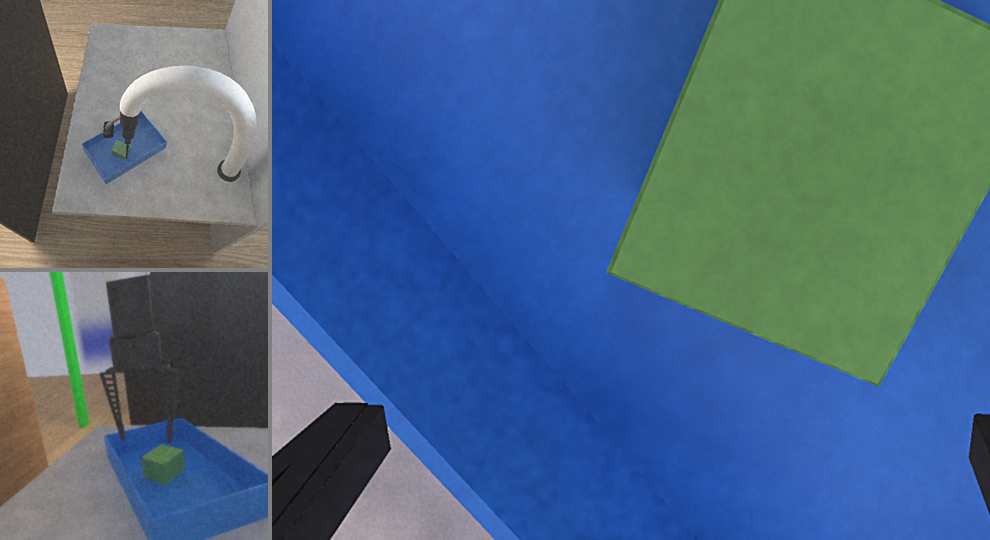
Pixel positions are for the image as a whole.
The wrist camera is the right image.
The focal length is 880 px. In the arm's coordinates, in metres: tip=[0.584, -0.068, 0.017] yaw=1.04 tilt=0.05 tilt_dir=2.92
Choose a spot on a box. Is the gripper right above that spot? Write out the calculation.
Box: at (827, 162)
Spot straight below the gripper: (715, 240)
Offset right in the image ≈ 0.021 m
Offset up in the image ≈ 0.027 m
Image right, in the arm's axes = (cos(yaw), sin(yaw)) = (cos(1.04), sin(1.04)) = (0.506, 0.862)
Image up, in the arm's axes = (-sin(yaw), cos(yaw)) = (-0.862, 0.506)
Move = offset right × image right + offset up × image up = 0.021 × (0.506, 0.862) + 0.027 × (-0.862, 0.506) = (-0.013, 0.032) m
Target = tip + move = (0.584, -0.068) + (-0.013, 0.032) = (0.571, -0.036) m
Distance to move = √((-0.013)² + 0.032²) = 0.035 m
Lined up (within 0.02 m)? 0.035 ≥ 0.02, so no
